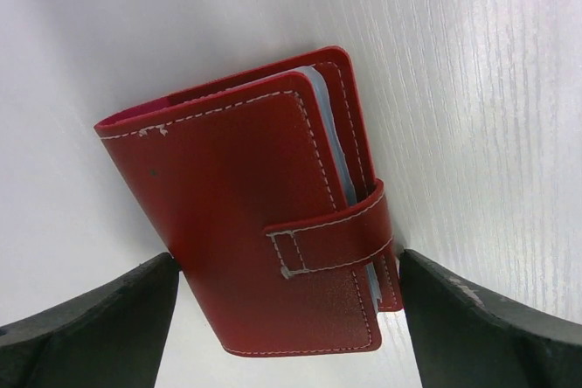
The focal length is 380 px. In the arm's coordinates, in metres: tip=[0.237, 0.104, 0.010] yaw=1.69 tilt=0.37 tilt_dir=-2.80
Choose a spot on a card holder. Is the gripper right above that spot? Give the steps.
Card holder: at (223, 156)
Going straight down, the gripper lands at: (287, 258)
Error right in the picture ≈ -0.016 m
Error up in the picture ≈ 0.051 m
Picture right, in the arm's axes = (cos(yaw), sin(yaw)) = (cos(1.69), sin(1.69)) = (-0.119, 0.993)
Picture up, in the arm's axes = (-sin(yaw), cos(yaw)) = (-0.993, -0.119)
Move = error right × picture right + error up × picture up = -0.016 × (-0.119, 0.993) + 0.051 × (-0.993, -0.119) = (-0.049, -0.022) m
New position = tip + move = (0.237, 0.104) + (-0.049, -0.022) = (0.188, 0.082) m
Length of the move = √((-0.049)² + (-0.022)²) = 0.054 m
Lined up (within 0.02 m)? 0.054 ≥ 0.02, so no
